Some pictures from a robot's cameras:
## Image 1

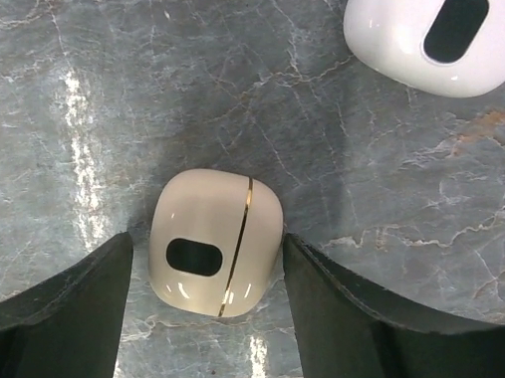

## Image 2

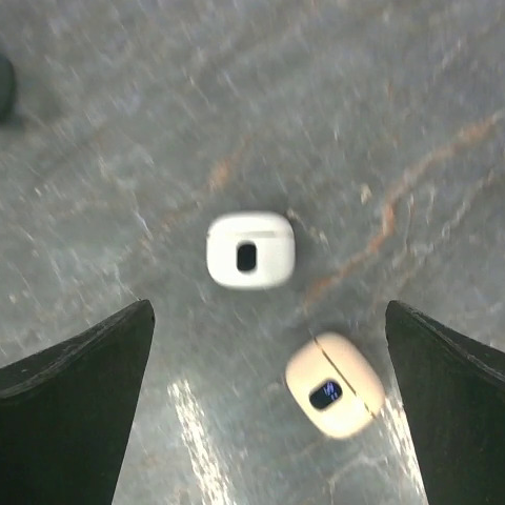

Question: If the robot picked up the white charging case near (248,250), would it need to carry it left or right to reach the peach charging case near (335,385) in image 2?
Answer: right

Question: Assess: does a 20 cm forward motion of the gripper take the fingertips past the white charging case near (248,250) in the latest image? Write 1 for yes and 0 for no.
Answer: 1

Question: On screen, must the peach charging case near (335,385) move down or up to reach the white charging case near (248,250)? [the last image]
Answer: up

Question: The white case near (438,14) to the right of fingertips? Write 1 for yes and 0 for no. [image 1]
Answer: 1

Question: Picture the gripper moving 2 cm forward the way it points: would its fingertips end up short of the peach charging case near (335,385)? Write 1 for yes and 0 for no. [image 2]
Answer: 0

